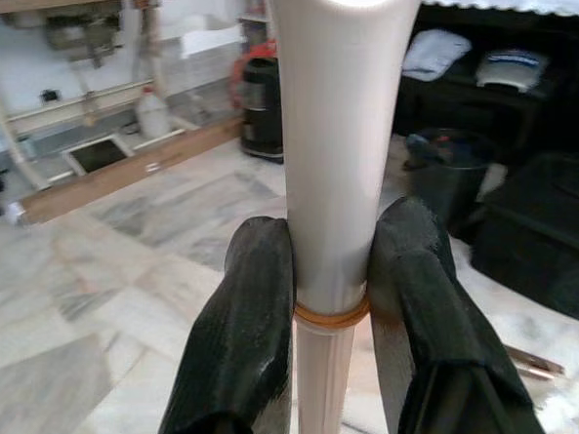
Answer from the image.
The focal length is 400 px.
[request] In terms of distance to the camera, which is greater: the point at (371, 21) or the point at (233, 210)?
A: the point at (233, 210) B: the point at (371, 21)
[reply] A
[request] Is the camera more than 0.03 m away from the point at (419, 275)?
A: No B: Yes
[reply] B
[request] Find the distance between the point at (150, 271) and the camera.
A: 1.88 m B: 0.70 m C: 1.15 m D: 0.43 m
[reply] C
